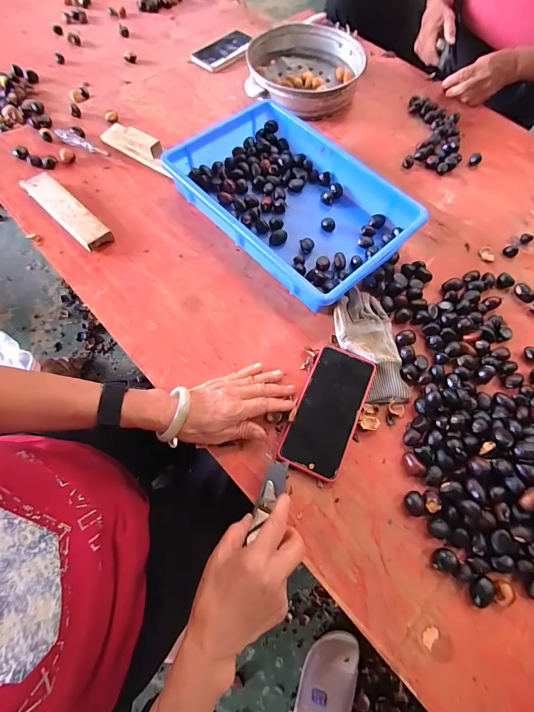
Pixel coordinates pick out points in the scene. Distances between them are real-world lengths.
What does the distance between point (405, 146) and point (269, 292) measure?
45.5cm

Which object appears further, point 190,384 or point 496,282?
point 496,282

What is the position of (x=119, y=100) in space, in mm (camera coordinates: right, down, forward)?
(-322, -560, 720)

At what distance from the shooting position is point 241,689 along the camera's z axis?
608mm

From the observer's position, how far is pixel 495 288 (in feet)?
1.713

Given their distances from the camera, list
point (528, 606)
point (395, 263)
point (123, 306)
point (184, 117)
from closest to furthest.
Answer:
point (528, 606) → point (123, 306) → point (395, 263) → point (184, 117)

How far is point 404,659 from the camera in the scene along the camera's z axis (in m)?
0.333

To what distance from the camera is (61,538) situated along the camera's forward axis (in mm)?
295

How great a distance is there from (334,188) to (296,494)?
0.501 meters

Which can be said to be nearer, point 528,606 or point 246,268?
point 528,606

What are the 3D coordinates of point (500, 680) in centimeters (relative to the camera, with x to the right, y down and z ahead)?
(23.5, 32.6, 33.1)

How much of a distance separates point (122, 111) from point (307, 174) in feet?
1.415

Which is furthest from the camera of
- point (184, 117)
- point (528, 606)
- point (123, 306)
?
point (184, 117)

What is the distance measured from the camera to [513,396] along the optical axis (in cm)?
44.6

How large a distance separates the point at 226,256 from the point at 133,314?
173 millimetres

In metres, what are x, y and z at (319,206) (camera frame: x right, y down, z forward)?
(0.094, -0.265, 0.584)

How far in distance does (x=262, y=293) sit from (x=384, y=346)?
195 millimetres

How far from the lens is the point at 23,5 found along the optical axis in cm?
95.0

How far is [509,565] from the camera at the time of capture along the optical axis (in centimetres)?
36.2

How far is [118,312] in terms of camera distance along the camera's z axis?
475 millimetres

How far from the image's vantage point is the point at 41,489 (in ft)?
0.987

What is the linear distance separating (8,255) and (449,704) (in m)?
1.388

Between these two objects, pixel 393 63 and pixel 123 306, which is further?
pixel 393 63
